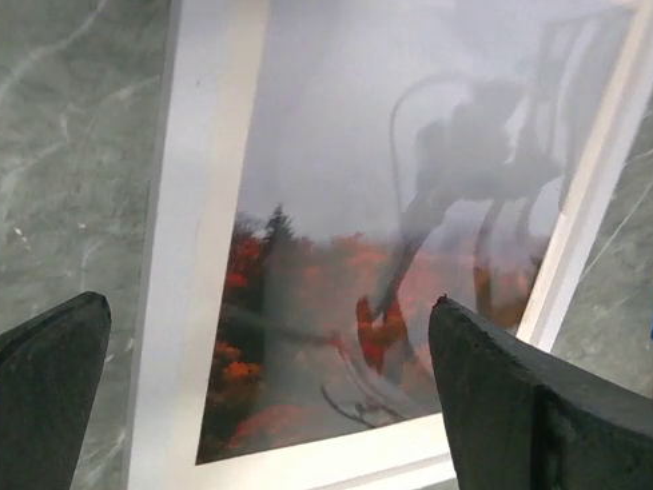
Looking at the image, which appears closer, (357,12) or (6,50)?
(6,50)

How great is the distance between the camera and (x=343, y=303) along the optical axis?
0.358 meters

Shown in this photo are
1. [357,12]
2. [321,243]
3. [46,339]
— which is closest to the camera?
[46,339]

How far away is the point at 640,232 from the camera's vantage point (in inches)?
19.98

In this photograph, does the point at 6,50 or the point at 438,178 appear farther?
the point at 438,178

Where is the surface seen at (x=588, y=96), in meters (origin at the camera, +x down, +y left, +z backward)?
(-0.099, -0.175, -0.395)

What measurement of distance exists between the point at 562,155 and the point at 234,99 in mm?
250

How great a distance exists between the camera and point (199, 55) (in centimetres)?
24.7

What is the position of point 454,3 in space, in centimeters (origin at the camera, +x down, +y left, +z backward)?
(-12.9, -6.8, -31.0)

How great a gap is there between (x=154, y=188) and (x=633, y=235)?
418 millimetres

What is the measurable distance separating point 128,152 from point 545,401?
0.217 meters

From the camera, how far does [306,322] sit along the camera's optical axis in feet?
1.144

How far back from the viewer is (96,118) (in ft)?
0.790

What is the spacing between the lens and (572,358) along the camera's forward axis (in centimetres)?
53.6

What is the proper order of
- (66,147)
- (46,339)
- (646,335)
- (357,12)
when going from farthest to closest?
(646,335) > (357,12) > (66,147) > (46,339)

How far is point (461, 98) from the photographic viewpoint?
339 mm

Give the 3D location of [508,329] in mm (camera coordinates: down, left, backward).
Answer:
(66, -141, -460)

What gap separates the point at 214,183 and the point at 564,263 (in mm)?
298

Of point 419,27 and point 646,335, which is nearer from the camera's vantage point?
point 419,27

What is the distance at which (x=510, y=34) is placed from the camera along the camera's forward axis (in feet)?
1.112

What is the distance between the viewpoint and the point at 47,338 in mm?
108

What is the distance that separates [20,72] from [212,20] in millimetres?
82

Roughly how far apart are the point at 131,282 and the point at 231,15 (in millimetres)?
135
